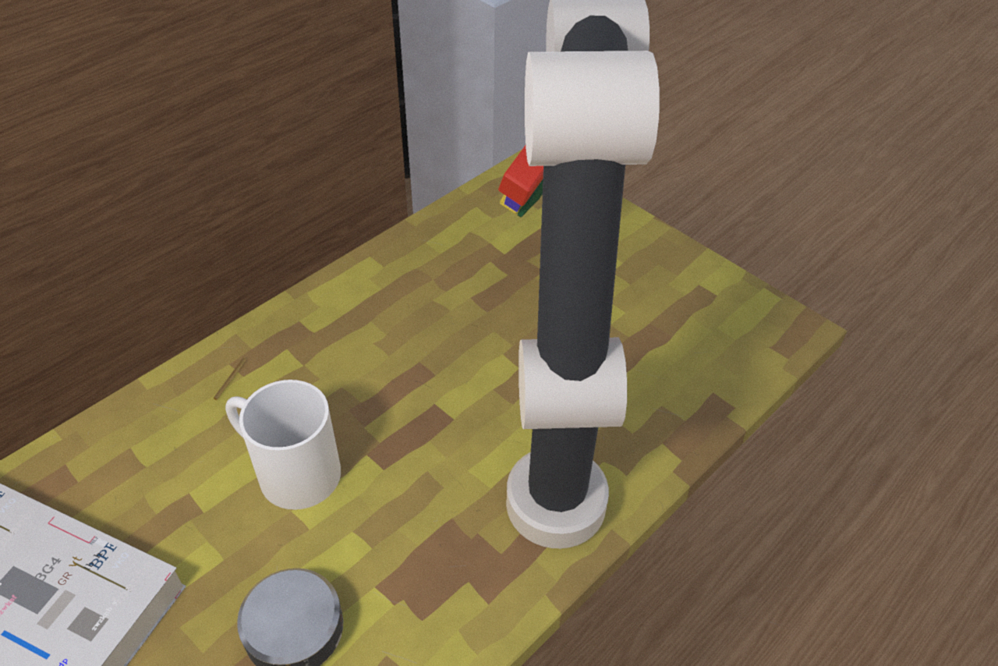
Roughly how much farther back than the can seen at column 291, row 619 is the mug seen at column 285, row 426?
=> roughly 135 mm
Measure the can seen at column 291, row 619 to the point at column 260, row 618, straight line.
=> roughly 26 mm
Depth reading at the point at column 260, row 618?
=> roughly 741 mm
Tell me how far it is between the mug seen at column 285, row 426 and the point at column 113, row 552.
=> roughly 189 mm
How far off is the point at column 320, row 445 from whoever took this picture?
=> roughly 805 mm
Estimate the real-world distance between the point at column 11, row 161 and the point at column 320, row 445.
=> roughly 570 mm
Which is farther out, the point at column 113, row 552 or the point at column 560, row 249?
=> the point at column 113, row 552
